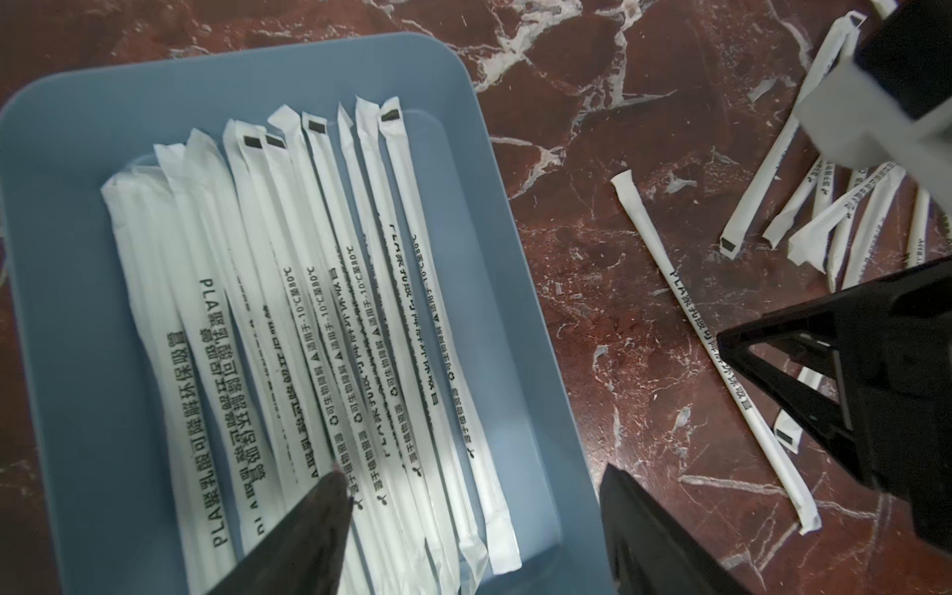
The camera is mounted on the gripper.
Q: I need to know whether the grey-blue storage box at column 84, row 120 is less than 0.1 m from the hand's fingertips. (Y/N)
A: N
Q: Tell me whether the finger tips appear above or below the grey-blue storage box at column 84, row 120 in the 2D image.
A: below
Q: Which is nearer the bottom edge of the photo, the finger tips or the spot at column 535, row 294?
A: the finger tips
